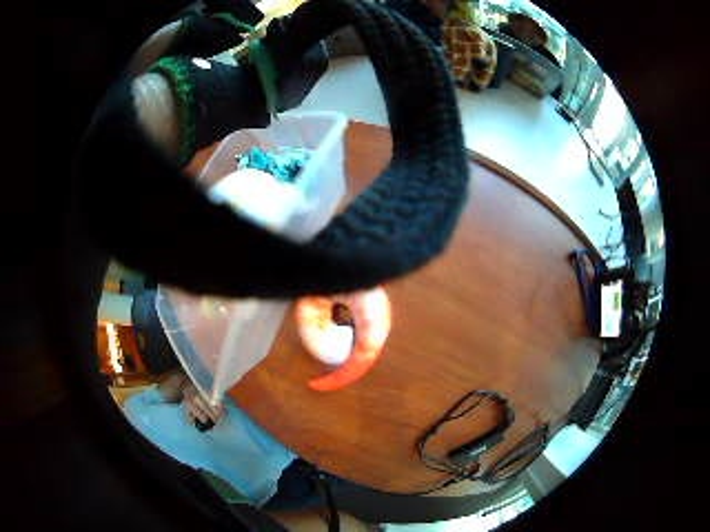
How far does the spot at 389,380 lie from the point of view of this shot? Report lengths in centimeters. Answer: approximately 18.0 cm
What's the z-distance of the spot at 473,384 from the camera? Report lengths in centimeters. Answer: approximately 15.8 cm
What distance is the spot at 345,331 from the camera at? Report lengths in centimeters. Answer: approximately 18.3 cm
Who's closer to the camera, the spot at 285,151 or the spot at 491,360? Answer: the spot at 491,360
